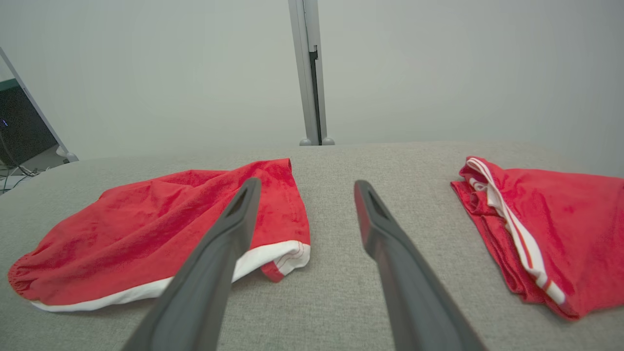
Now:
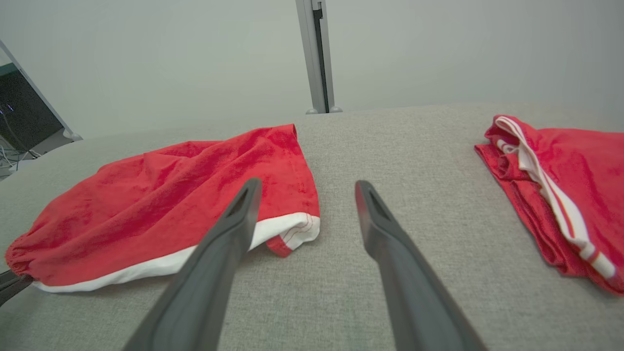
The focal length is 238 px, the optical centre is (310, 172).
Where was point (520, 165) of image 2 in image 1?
[489, 202]
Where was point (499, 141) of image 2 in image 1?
[471, 179]
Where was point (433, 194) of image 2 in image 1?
[413, 226]
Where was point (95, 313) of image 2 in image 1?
[94, 333]
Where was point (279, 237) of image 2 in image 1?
[272, 262]
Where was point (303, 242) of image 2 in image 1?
[294, 268]
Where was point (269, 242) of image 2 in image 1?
[264, 267]
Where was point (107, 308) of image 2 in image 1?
[105, 328]
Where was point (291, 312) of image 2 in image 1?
[281, 334]
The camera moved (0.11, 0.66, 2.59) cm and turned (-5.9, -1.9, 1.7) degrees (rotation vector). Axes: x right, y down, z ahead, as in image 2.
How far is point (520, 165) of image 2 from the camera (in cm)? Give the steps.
Match in image 1: (489, 202)
Lens distortion: too large to triangulate
Depth ≈ 20.8 cm
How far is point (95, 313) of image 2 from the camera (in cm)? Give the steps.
Match in image 1: (94, 333)
Lens distortion: too large to triangulate
Depth ≈ 18.2 cm
